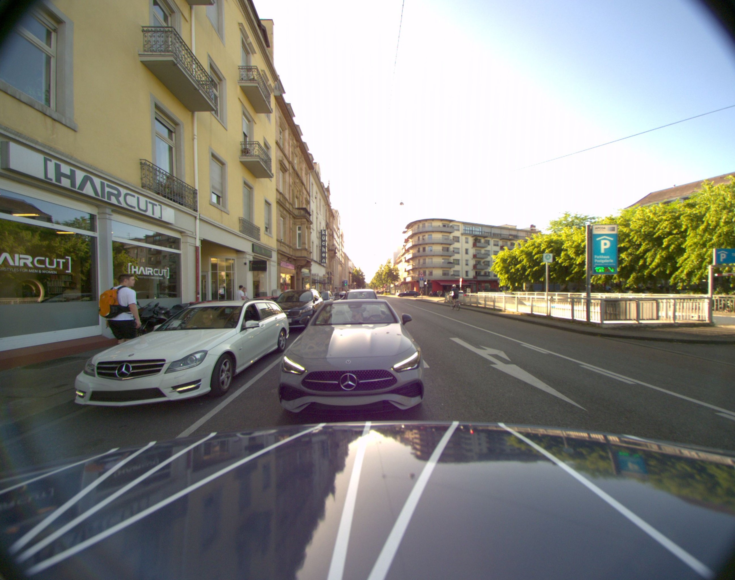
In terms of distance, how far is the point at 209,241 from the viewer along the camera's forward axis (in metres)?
11.0

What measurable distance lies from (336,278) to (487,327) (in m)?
47.0

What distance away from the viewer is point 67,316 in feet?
19.5

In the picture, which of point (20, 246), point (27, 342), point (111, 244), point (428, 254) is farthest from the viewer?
point (428, 254)

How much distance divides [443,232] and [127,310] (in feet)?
205

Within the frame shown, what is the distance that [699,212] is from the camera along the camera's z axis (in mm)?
15399

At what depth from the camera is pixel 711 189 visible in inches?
599

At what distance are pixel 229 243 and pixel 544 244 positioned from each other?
29.5 meters

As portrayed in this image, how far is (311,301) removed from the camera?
10896 mm

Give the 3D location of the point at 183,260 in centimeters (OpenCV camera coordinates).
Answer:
(-687, -120, 958)

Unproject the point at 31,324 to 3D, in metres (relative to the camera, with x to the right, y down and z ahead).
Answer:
(-6.97, 0.66, 5.33)

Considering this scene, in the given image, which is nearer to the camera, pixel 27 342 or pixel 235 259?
pixel 27 342

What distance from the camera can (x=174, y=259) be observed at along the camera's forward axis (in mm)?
9514

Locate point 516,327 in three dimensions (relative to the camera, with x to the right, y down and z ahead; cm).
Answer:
(638, 151, 1119)

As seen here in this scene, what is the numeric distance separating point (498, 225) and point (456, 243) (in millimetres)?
14984

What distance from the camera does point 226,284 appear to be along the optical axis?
15.6 metres

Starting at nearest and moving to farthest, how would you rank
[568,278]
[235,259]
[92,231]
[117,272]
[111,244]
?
[92,231], [111,244], [235,259], [568,278], [117,272]

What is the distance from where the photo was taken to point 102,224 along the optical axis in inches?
260

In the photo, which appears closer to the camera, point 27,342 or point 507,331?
point 27,342

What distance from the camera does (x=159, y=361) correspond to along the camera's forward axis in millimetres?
3521

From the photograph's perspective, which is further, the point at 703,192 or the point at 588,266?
the point at 703,192

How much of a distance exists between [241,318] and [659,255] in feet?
82.5

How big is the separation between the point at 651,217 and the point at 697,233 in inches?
200
